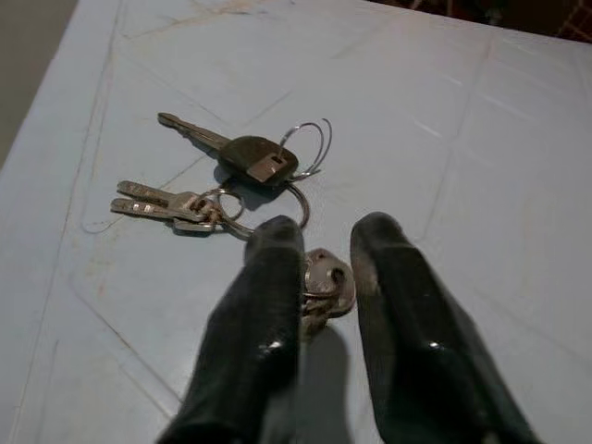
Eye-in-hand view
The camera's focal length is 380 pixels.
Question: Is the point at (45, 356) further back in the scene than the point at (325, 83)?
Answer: no

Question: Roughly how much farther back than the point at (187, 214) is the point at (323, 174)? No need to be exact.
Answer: about 4 cm

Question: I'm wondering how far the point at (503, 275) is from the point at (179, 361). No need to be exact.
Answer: about 14 cm

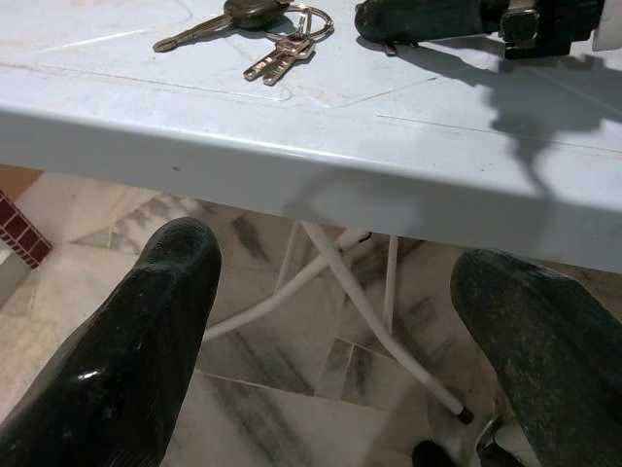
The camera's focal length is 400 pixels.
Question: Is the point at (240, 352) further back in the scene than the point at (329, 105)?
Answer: yes

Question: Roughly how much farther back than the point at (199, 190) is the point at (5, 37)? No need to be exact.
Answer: about 3 cm

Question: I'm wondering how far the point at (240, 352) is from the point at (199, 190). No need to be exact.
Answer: about 72 cm

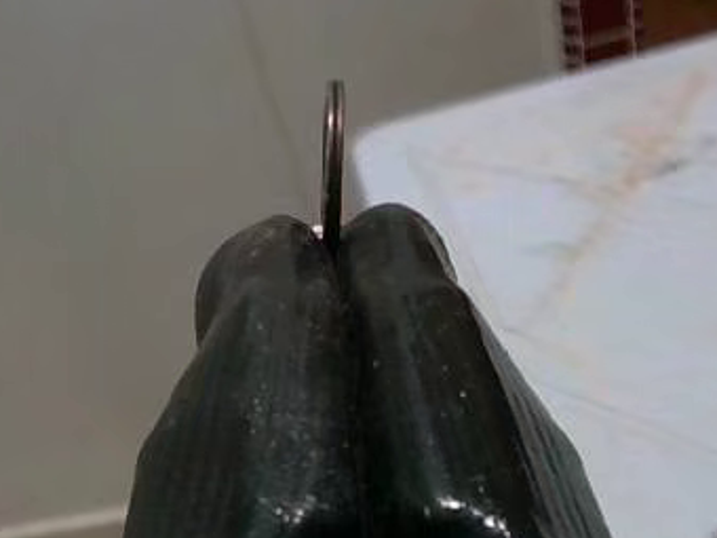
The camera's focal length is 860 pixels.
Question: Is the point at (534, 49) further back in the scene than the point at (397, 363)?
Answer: yes

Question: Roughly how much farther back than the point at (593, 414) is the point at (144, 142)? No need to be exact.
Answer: about 61 cm

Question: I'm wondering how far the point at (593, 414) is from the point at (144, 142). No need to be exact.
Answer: about 70 cm

